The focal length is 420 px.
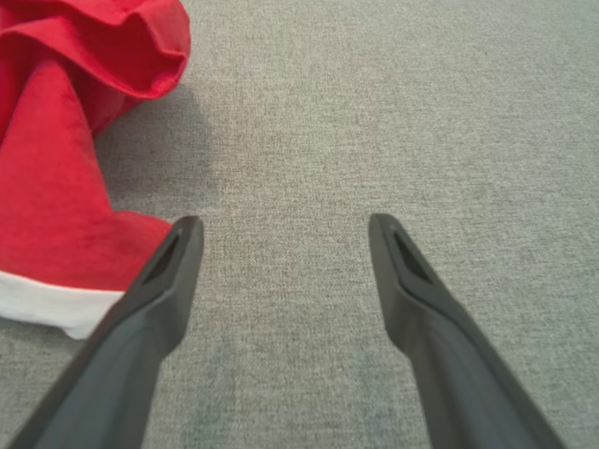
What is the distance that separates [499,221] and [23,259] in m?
0.162

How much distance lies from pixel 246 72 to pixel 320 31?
0.197 ft

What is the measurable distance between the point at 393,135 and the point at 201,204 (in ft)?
0.291

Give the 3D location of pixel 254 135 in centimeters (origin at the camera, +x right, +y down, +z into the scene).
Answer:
(-1.9, -3.8, 17.5)

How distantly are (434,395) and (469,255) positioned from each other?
0.292 ft

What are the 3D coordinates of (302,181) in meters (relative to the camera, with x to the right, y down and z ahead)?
(0.001, -0.017, 0.164)

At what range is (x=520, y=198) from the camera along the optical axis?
0.172 meters

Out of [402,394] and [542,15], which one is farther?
[542,15]

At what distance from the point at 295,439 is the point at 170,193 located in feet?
0.299

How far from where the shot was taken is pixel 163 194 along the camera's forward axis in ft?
0.503

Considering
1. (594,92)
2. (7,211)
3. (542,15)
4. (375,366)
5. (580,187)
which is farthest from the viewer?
(542,15)

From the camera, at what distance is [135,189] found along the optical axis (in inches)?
6.03

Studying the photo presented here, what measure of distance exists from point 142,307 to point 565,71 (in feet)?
0.843

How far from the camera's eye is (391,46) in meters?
0.228

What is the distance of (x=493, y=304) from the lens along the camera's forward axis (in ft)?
0.478

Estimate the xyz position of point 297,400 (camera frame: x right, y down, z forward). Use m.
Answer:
(-0.001, 0.050, 0.123)

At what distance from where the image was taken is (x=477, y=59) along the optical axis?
0.753ft

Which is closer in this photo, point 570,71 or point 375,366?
point 375,366

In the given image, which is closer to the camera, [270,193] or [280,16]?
[270,193]

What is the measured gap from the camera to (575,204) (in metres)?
0.174

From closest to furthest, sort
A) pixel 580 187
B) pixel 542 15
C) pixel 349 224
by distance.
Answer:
pixel 349 224 < pixel 580 187 < pixel 542 15

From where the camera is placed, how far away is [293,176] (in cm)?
16.5

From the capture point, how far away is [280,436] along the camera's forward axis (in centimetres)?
11.8
